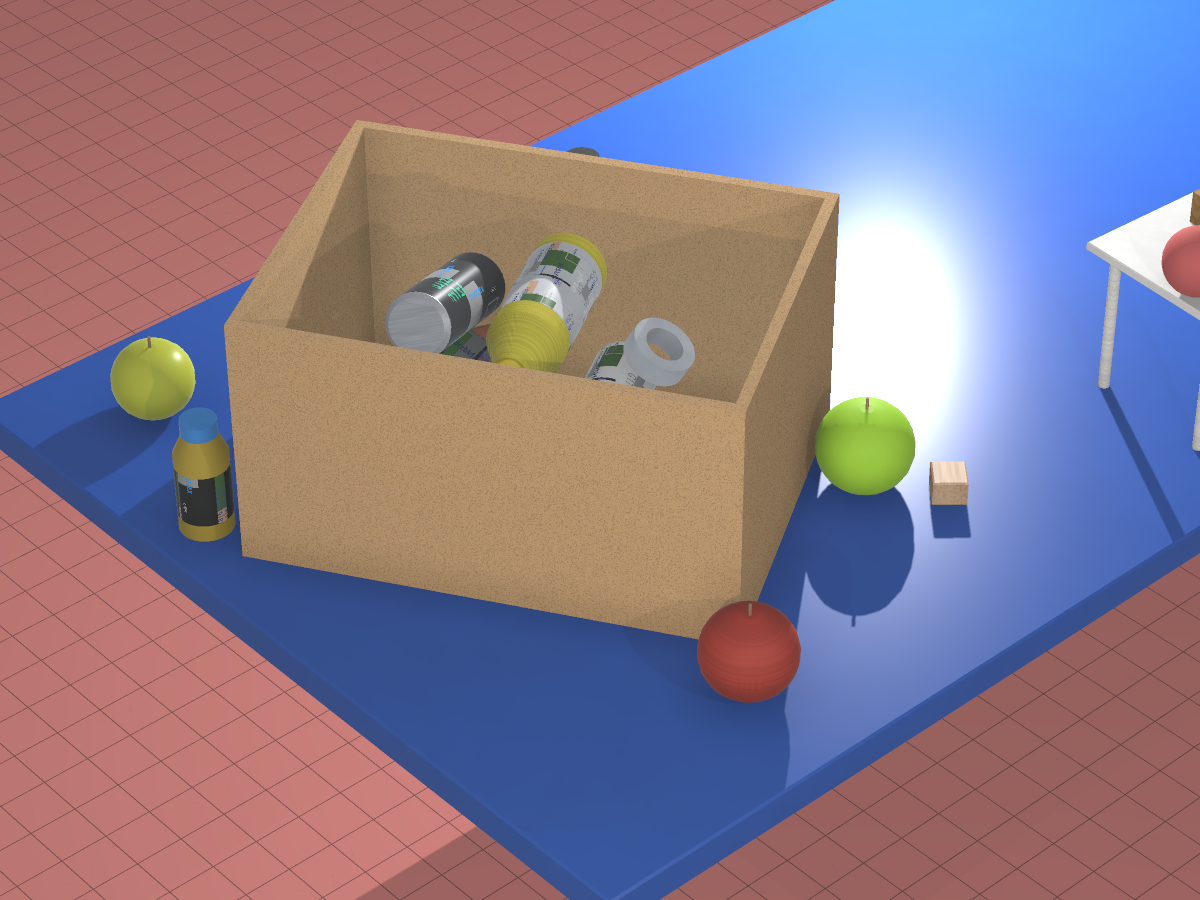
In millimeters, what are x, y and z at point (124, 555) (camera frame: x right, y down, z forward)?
(-542, 120, 4049)

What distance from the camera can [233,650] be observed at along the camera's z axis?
3916 millimetres

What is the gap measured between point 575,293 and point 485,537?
21.1 cm

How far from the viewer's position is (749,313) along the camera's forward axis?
286.5cm

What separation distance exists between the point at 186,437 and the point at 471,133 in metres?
2.072

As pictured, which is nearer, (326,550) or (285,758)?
(326,550)

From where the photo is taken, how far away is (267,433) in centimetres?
269.4

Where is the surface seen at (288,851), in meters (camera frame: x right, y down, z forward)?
(-0.321, 0.414, 3.661)

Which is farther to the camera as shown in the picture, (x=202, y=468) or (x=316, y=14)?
(x=316, y=14)

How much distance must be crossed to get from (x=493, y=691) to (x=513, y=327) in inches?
11.09

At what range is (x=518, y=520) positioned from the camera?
2675mm

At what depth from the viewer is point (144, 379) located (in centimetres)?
287.5

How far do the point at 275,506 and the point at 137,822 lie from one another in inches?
41.19

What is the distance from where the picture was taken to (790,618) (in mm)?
2713

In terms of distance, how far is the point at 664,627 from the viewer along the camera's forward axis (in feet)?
8.847

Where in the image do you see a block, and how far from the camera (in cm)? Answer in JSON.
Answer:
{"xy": [948, 483], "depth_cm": 281.1}

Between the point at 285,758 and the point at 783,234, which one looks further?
the point at 285,758

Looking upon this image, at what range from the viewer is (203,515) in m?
2.775
